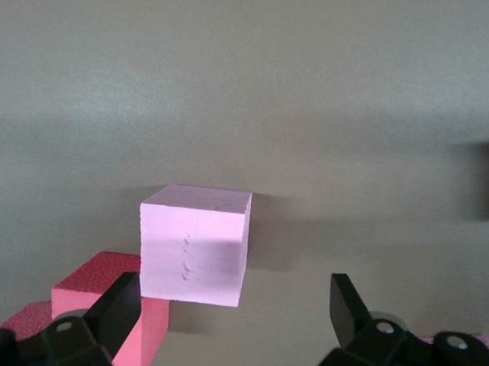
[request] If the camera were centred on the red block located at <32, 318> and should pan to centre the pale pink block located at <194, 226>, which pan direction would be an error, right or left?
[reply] left
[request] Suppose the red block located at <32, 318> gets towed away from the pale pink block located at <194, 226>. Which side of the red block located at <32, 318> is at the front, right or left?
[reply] left
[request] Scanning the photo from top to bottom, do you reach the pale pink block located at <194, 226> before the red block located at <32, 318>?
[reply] yes
